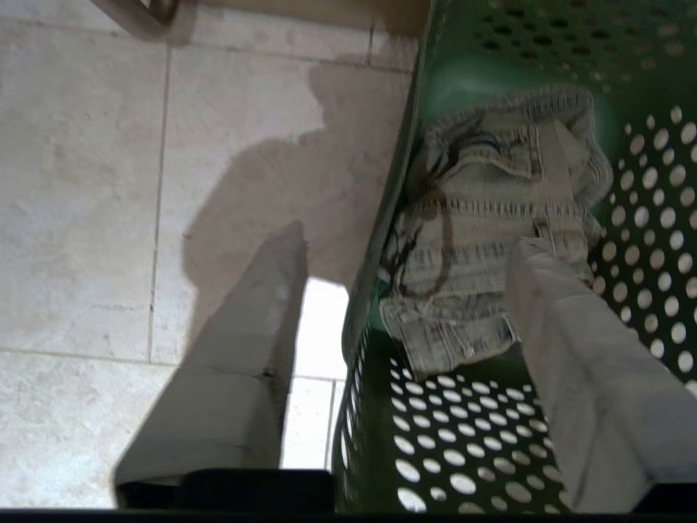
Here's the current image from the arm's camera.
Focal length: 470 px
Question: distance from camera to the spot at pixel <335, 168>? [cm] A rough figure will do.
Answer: approximately 52 cm

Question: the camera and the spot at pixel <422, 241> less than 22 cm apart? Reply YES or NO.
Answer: NO

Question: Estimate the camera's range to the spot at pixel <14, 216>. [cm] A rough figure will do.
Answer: approximately 52 cm

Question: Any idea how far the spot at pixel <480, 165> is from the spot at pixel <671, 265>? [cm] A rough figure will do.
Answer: approximately 18 cm

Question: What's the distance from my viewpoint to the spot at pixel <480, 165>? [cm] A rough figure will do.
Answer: approximately 44 cm

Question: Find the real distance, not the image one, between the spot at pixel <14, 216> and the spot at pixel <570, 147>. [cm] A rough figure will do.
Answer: approximately 58 cm

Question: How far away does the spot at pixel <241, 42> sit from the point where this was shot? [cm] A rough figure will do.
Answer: approximately 51 cm

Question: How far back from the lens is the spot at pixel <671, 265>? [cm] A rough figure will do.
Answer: approximately 38 cm

